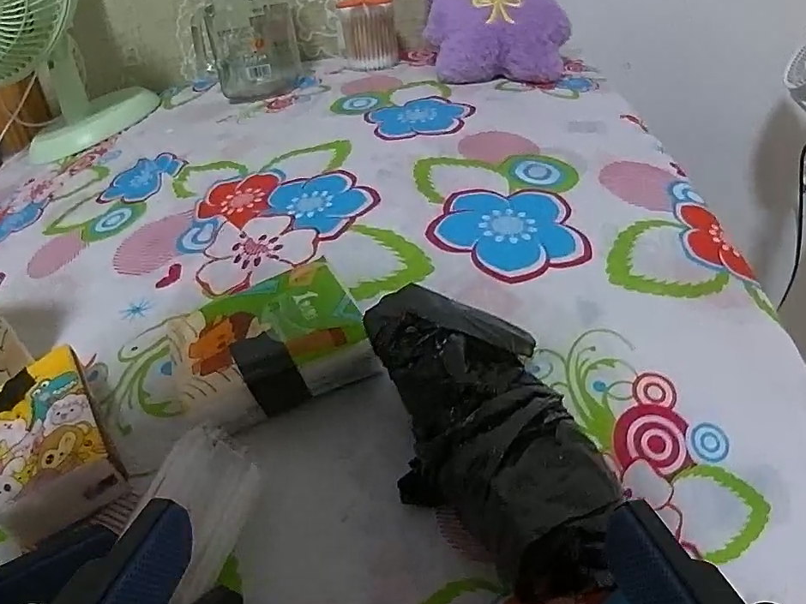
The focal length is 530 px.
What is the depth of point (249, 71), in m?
0.43
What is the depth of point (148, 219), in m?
0.31
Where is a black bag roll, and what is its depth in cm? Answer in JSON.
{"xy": [488, 448], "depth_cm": 13.6}
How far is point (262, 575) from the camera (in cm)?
14.4
